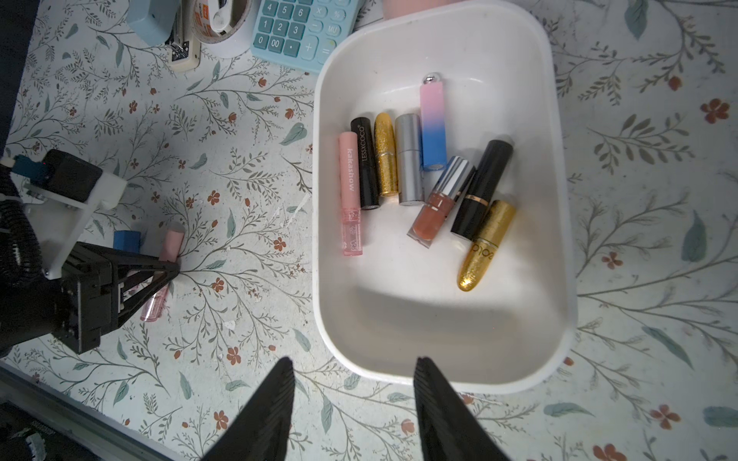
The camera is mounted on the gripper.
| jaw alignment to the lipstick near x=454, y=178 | Right by 8.0 centimetres / up by 2.4 centimetres. |
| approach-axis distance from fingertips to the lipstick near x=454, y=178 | 15.0 centimetres. |
